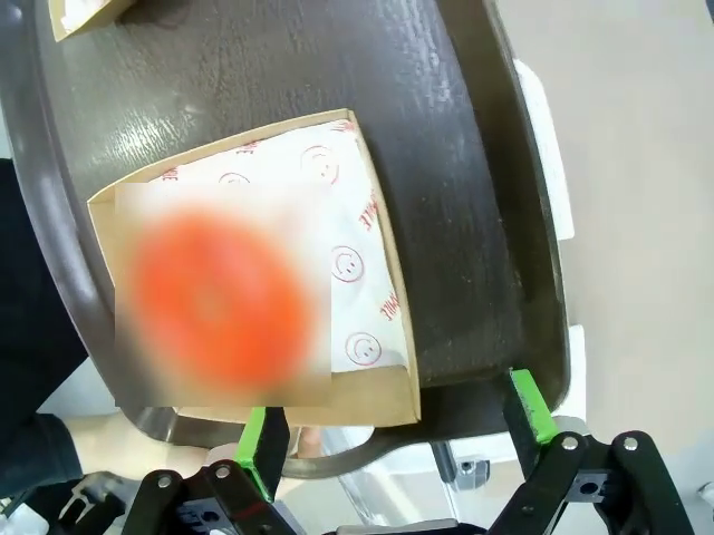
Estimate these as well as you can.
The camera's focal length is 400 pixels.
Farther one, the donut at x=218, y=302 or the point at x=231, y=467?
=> Out of the donut at x=218, y=302 and the point at x=231, y=467, the one further from the camera is the donut at x=218, y=302.
